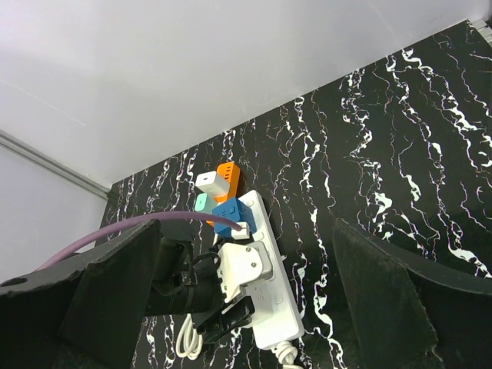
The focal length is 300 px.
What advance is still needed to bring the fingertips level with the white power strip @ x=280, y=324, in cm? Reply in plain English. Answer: The approach-axis offset between the TCP and the white power strip @ x=280, y=324 is 6.0 cm.
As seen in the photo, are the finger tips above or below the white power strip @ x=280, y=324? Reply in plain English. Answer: In the photo, the finger tips are above the white power strip @ x=280, y=324.
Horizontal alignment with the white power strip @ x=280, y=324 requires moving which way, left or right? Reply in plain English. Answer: To grasp the white power strip @ x=280, y=324, the jaws have to slide right.
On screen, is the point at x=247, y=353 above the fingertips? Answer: No.
